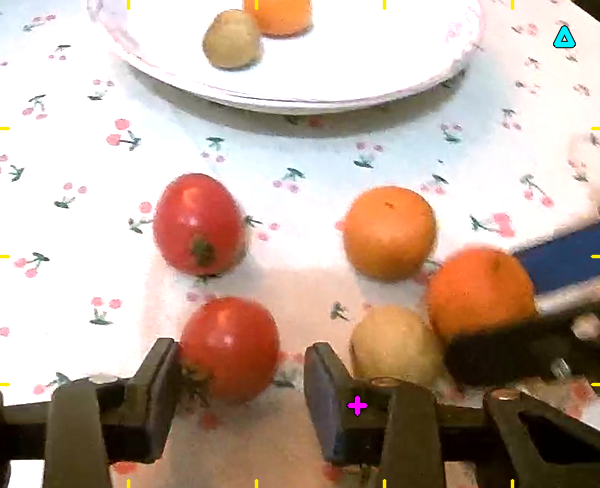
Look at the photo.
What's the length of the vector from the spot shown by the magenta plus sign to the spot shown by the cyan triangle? around 248 millimetres
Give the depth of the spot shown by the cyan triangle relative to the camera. around 260 millimetres
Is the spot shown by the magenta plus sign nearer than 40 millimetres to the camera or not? no
